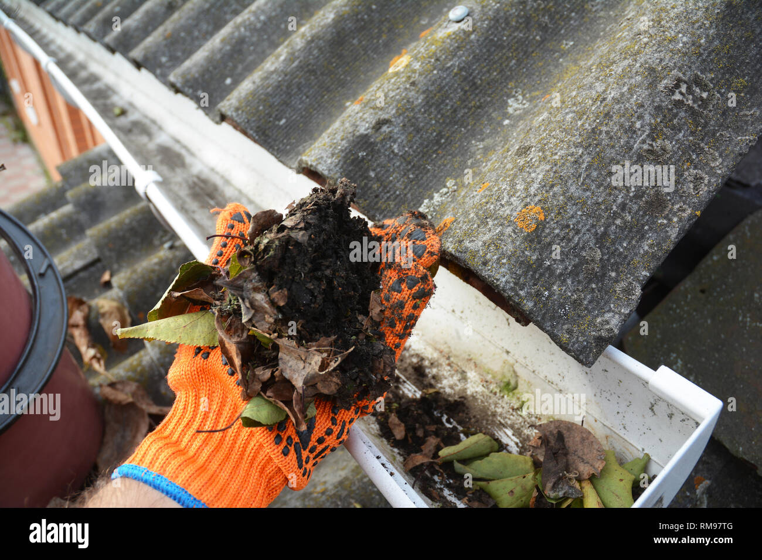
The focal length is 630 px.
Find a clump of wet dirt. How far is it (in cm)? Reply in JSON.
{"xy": [304, 307], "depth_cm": 32.7}
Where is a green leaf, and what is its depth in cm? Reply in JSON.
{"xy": [177, 329], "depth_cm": 34.4}
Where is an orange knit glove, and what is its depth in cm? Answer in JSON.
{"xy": [220, 395], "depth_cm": 36.1}
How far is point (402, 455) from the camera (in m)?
0.413
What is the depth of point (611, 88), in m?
0.366
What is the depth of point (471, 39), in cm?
43.6
